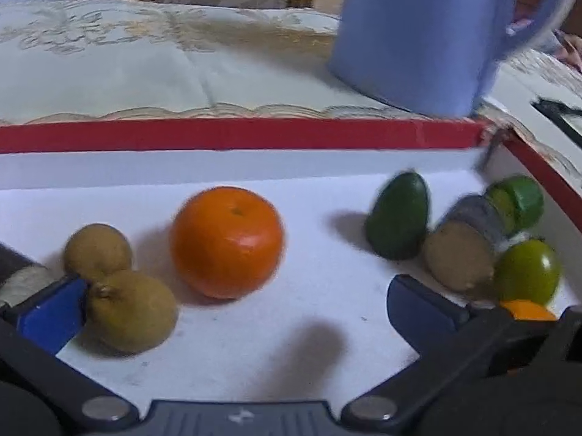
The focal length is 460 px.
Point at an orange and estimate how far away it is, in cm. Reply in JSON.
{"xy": [227, 234], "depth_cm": 15.8}
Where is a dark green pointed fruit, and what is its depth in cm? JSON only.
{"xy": [397, 220], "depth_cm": 19.4}
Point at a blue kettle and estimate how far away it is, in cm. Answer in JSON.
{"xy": [424, 35], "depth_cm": 32.4}
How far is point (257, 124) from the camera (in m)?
0.229
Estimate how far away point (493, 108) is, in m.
0.356
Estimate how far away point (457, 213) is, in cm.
18.6
